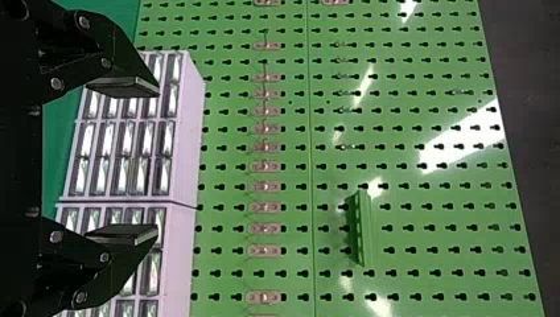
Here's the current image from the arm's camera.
Input: Please report the distance between the lens and the surface at (168, 25). Use a full sentence.
Output: The depth of the surface at (168, 25) is 824 millimeters.
Input: How far into the scene is the surface at (469, 81), counting from the camera? Use a full sentence.
Output: The distance between the lens and the surface at (469, 81) is 755 millimeters.
Input: Depth check: which is nearer the camera, the surface at (280, 25) or the surface at (218, 267)? Use a full sentence.
Output: In this photo, of the surface at (280, 25) and the surface at (218, 267), the one closer to the camera is the surface at (218, 267).
Input: Say the depth of the surface at (241, 62). Use a full sentence.
Output: In camera coordinates, the surface at (241, 62) has a depth of 790 millimeters.
Input: Can you tell how far the surface at (453, 251) is from the camera? Use a full sentence.
Output: The range from the camera to the surface at (453, 251) is 654 millimeters.
Input: How far back from the lens is the surface at (145, 45)? Use a full sentence.
Output: The surface at (145, 45) sits 810 millimeters from the camera.
Input: How far from the surface at (453, 251) is the surface at (241, 62)? Use a full sentence.
Output: Measured in 3D, the distance from the surface at (241, 62) to the surface at (453, 251) is 715 millimeters.
Input: So how far is the surface at (280, 25) from the surface at (145, 45)? Use a full sentence.
Output: A straight line from the surface at (280, 25) to the surface at (145, 45) would be 389 millimeters long.
